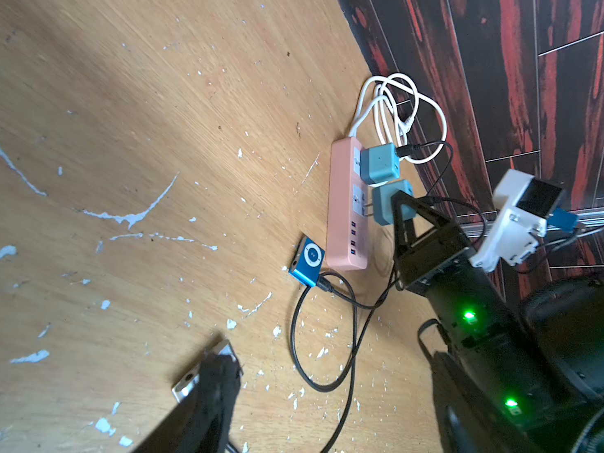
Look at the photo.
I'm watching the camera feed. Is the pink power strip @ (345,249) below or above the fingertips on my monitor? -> above
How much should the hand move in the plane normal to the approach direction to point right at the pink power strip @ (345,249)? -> right by 0.019 meters, then down by 0.086 meters
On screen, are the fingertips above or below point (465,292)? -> below
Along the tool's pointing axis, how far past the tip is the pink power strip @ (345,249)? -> 0.193 meters
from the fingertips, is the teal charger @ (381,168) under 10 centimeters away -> no
